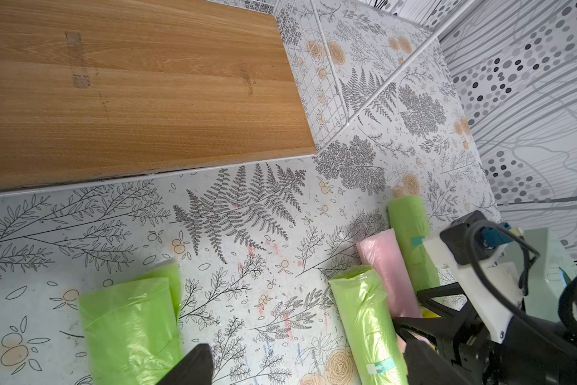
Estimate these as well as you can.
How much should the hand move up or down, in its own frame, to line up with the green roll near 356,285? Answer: The gripper's vertical error to the green roll near 356,285, expressed in its own frame, is 0.092 m down.
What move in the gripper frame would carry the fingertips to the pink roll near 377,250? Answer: The TCP reaches the pink roll near 377,250 after a tool-frame translation of 0.086 m right, 0.080 m down and 0.181 m forward.
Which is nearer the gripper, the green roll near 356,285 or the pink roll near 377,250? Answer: Given the pink roll near 377,250 and the green roll near 356,285, the closer one to the gripper is the green roll.
